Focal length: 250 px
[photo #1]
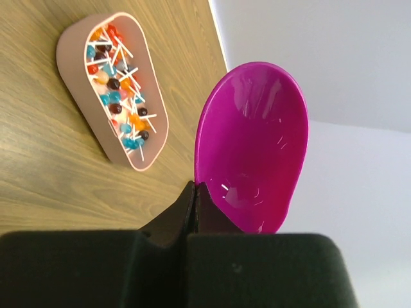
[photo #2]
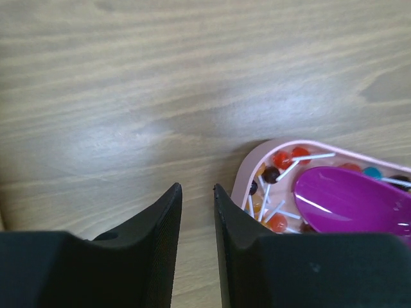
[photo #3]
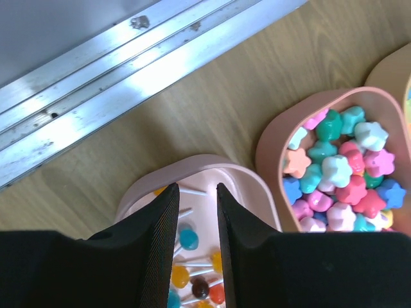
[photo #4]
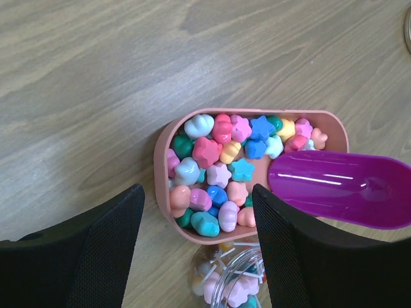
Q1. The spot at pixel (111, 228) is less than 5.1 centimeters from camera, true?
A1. no

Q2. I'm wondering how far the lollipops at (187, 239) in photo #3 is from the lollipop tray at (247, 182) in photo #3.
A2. 5.9 centimeters

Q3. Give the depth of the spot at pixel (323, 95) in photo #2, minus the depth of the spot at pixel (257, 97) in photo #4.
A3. -4.6 centimeters

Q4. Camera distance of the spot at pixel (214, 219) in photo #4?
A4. 20.0 centimeters

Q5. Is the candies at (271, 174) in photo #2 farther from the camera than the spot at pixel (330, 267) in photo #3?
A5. yes

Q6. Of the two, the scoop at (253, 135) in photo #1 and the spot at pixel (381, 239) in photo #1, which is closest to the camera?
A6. the scoop at (253, 135) in photo #1

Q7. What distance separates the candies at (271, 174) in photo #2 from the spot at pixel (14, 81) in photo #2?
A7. 20.2 centimeters

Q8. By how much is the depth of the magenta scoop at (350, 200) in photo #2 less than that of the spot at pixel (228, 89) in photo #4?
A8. 3.5 centimeters

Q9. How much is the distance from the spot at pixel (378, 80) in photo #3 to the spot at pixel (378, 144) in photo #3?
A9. 5.0 centimeters

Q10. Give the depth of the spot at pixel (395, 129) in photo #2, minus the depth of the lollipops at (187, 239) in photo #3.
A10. 3.8 centimeters

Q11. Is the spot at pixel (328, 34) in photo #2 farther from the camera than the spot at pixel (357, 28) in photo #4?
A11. no

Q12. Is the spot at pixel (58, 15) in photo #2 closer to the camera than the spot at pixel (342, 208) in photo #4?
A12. yes

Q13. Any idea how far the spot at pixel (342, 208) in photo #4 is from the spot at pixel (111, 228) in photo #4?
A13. 18.1 centimeters

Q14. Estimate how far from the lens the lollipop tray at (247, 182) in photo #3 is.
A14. 17.7 centimeters

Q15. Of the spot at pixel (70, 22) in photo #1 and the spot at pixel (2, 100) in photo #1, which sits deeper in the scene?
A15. the spot at pixel (70, 22) in photo #1

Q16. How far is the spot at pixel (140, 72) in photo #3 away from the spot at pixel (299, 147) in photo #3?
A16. 12.8 centimeters

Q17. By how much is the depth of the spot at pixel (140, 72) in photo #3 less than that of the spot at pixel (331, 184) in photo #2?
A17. 3.2 centimeters

